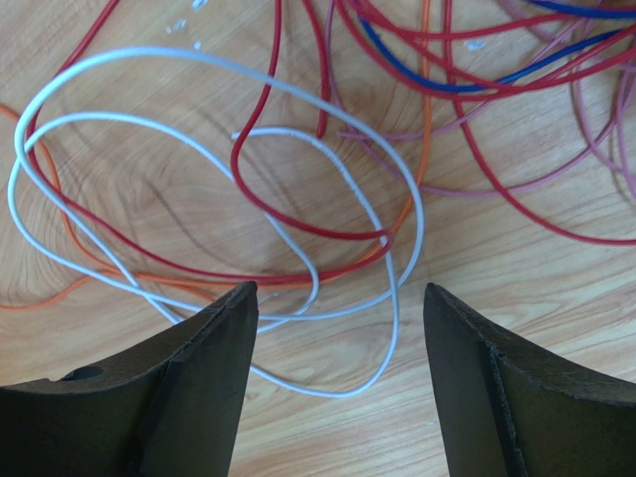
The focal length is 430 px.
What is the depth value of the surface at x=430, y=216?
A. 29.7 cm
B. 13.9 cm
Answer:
B.
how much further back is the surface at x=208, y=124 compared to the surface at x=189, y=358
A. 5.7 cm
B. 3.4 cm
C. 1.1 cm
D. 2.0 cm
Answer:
A.
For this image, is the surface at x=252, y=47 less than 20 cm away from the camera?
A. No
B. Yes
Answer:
B.
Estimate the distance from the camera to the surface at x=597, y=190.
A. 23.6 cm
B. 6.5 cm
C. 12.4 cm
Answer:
C.
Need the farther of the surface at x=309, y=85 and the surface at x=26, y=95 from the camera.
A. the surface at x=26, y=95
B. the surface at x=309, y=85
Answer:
A.
